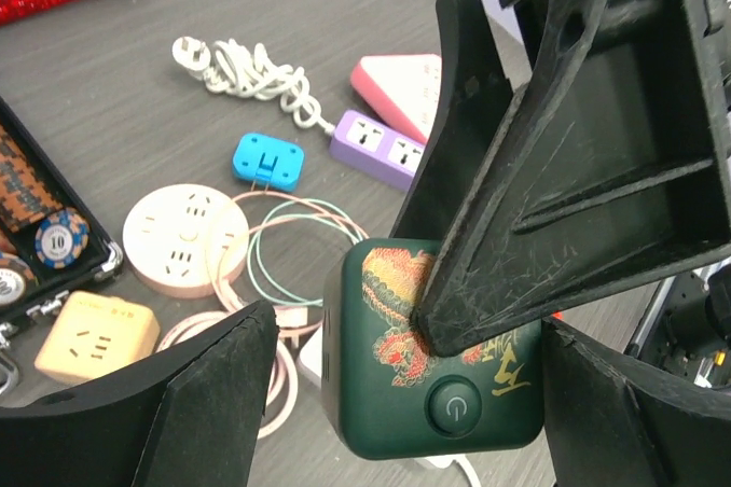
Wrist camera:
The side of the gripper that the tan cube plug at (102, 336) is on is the left.
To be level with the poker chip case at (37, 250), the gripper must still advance 160 millimetres.
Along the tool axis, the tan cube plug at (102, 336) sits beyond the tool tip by 85 millimetres.
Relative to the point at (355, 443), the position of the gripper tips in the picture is higher.
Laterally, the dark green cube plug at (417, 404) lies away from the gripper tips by 4 millimetres to the right.
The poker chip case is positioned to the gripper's left.
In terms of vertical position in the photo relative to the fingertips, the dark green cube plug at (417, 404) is further down.
